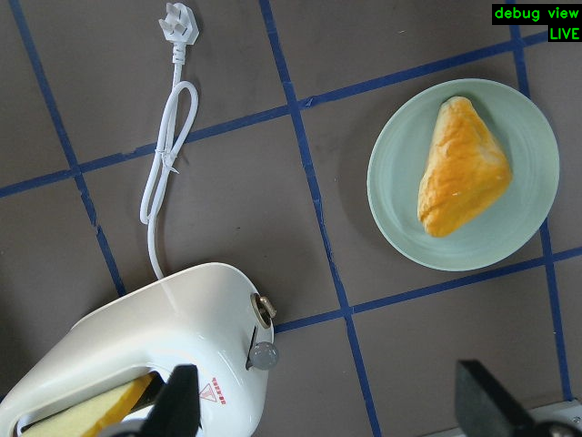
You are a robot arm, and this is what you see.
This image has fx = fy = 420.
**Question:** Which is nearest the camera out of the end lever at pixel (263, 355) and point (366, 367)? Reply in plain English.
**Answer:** Of the two, the end lever at pixel (263, 355) and point (366, 367), the one nearest the camera is the end lever at pixel (263, 355).

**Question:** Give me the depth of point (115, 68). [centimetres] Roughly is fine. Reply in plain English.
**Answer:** The distance between the lens and point (115, 68) is 43 cm.

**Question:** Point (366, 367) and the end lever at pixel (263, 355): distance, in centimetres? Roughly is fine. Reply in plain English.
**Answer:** The segment joining point (366, 367) and the end lever at pixel (263, 355) has a length of 21 cm.

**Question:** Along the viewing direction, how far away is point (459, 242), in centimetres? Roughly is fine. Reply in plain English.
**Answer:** The camera is separated from point (459, 242) by 47 cm.

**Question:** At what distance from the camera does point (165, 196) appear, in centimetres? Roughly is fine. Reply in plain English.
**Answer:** As far as I can tell, point (165, 196) is 46 cm from the camera.

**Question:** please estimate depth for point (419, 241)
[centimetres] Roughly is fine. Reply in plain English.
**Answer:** Point (419, 241) has a depth from the camera of 47 cm.

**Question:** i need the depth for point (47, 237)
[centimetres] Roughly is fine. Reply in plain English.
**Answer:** Point (47, 237) has a depth from the camera of 47 cm.

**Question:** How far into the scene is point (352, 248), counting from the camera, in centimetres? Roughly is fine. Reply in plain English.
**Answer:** In camera coordinates, point (352, 248) has a depth of 48 cm.

